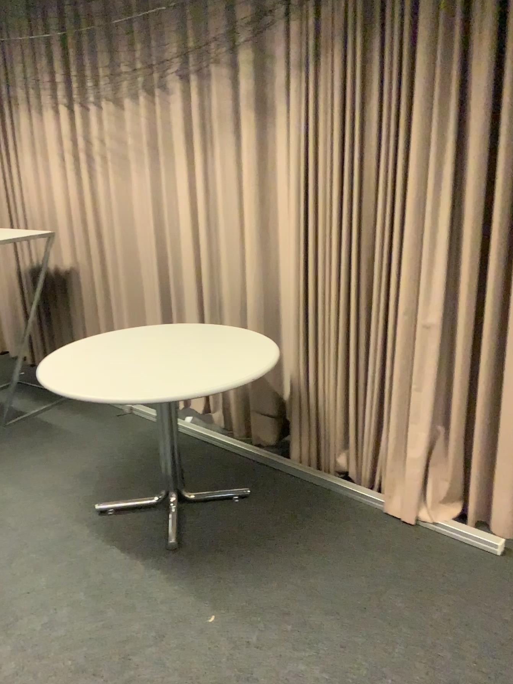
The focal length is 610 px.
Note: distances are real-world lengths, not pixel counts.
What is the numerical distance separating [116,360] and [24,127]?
2393mm

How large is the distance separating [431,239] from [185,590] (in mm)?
1594

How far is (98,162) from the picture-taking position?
11.9ft

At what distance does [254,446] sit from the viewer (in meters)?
3.28

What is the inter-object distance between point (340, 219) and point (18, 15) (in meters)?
2.67

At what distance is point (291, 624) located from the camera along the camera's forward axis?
6.69 ft

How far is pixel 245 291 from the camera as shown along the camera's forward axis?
309cm

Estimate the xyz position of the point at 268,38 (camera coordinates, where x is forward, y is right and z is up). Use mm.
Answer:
(2662, 52, 1322)

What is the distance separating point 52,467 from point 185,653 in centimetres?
149

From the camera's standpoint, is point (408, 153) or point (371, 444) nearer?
point (408, 153)

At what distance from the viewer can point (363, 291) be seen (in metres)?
2.59

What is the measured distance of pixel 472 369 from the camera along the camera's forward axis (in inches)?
94.0

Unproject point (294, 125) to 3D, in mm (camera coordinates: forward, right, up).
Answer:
(2629, 162, 934)

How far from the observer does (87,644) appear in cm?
198

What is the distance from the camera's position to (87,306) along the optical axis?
13.4ft

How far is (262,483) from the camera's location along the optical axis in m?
2.93

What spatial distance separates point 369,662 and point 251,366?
1077mm

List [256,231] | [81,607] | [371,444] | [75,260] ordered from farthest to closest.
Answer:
[75,260] → [256,231] → [371,444] → [81,607]

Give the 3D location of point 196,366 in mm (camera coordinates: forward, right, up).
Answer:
(2389, -235, -95)

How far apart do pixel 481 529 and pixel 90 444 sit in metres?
2.04

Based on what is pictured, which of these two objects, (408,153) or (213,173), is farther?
(213,173)

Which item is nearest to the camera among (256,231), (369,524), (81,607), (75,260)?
(81,607)

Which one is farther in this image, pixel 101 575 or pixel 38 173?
pixel 38 173
